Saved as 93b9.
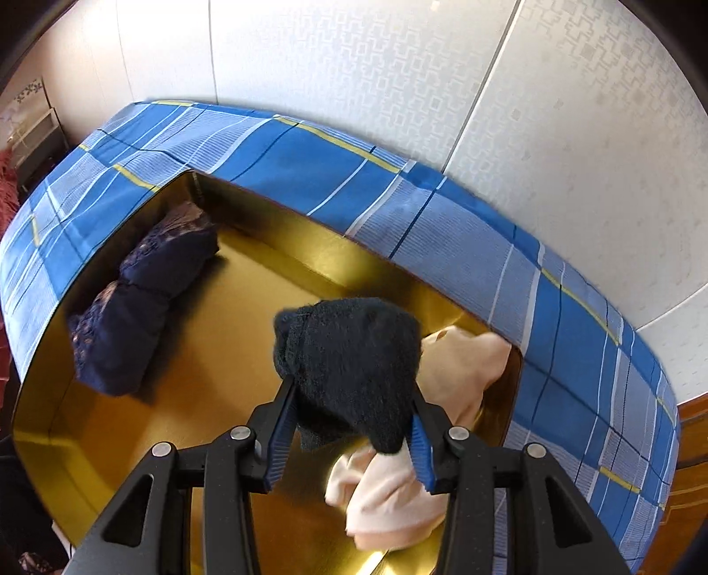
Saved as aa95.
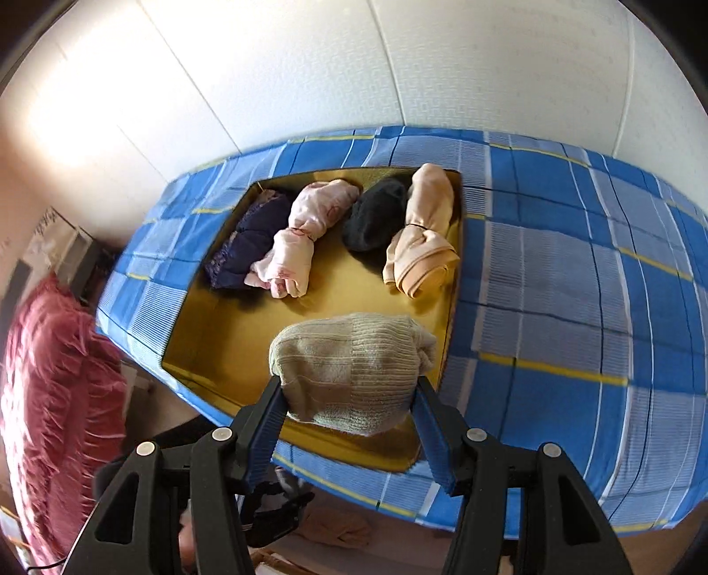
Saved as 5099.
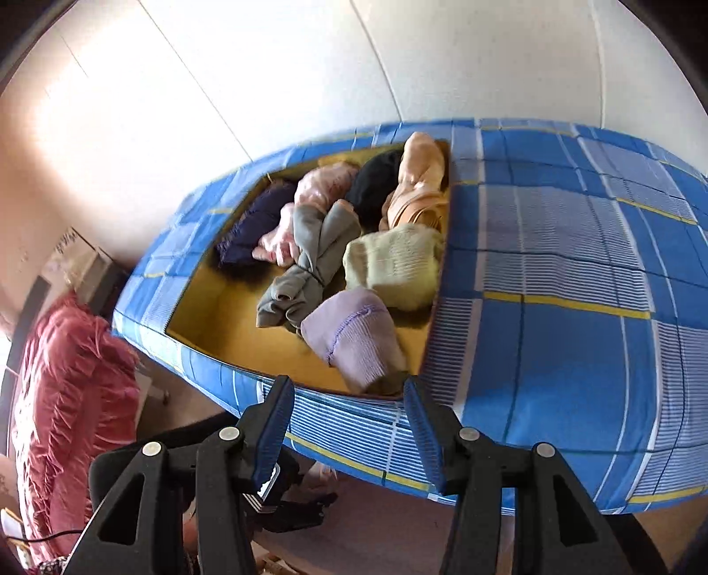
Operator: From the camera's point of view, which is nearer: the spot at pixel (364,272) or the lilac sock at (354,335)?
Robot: the lilac sock at (354,335)
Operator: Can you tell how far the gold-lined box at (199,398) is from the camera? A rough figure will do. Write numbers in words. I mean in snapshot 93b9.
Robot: seventeen centimetres
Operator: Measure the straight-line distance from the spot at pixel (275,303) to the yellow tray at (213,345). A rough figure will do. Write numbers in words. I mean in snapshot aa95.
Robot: ten centimetres
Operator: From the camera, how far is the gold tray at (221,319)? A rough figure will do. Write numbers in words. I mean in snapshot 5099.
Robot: thirty-one centimetres
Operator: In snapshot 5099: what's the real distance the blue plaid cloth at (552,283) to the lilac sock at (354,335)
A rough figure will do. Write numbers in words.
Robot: sixteen centimetres
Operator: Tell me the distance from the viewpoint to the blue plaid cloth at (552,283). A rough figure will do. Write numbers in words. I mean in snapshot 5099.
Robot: seventeen centimetres
